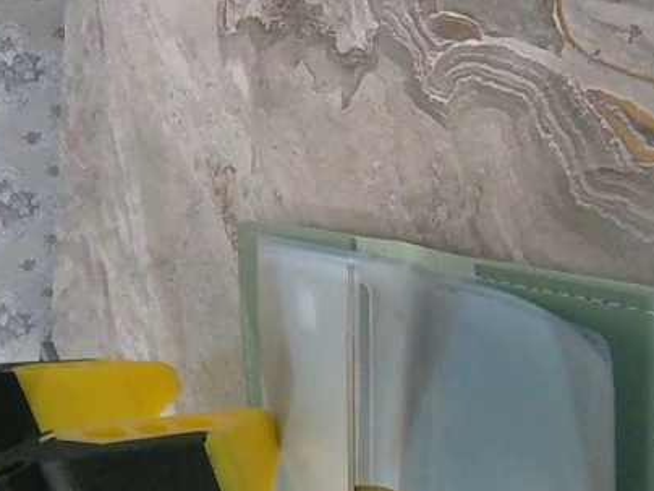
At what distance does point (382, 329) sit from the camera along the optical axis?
151 millimetres

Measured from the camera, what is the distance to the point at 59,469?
135mm

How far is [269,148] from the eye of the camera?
0.683 ft

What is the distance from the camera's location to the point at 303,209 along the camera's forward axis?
19.0 centimetres

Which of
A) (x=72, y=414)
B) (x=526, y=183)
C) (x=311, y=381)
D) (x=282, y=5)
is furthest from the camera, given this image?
(x=72, y=414)

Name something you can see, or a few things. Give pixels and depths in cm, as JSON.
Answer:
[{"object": "thin credit card", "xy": [355, 381], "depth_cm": 15.9}]

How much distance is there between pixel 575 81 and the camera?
111 mm

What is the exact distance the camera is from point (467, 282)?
13.0 centimetres

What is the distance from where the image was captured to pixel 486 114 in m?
0.129

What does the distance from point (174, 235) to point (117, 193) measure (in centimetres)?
10.0

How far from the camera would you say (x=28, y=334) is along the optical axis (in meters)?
0.603

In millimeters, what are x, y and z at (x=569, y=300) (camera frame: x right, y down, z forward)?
(43, 10, 111)

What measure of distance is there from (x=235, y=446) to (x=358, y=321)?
0.046m

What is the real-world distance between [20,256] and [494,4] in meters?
0.552

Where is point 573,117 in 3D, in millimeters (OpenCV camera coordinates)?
(43, -22, 111)

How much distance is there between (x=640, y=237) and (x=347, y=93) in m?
0.093

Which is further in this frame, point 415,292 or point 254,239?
point 254,239

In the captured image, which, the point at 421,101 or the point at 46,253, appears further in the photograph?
the point at 46,253
